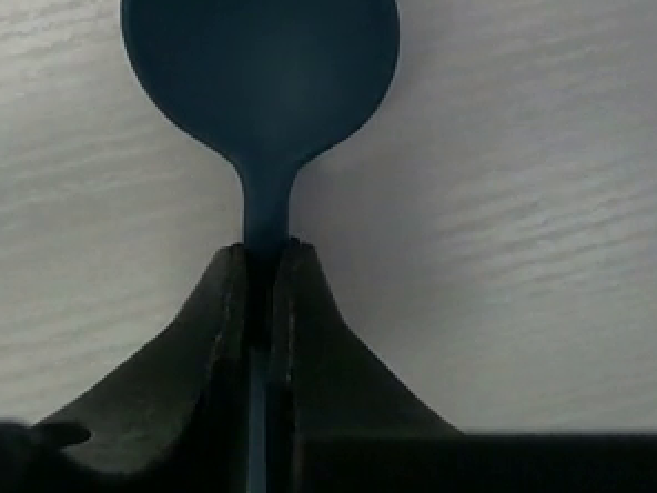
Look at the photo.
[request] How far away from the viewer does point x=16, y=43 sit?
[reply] ~14.5 cm
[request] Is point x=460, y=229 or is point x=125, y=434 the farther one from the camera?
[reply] point x=460, y=229
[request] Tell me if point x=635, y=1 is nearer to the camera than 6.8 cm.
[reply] no
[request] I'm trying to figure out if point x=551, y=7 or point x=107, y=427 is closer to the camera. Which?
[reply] point x=107, y=427
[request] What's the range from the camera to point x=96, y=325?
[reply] ~16.5 cm
